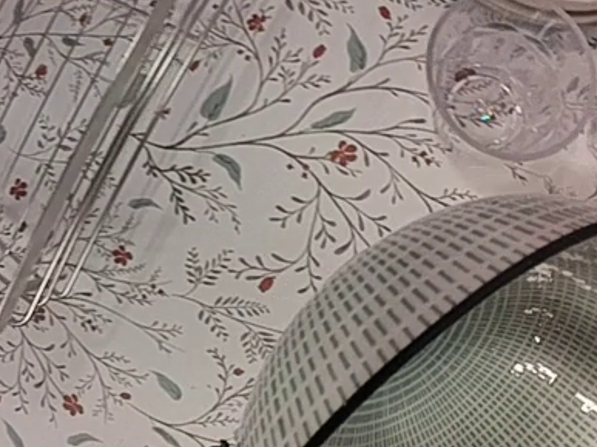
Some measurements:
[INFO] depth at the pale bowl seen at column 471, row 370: 145 mm.
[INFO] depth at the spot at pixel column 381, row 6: 319 mm.
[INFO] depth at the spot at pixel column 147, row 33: 232 mm.
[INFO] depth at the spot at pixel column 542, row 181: 302 mm.
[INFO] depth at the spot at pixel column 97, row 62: 351 mm.
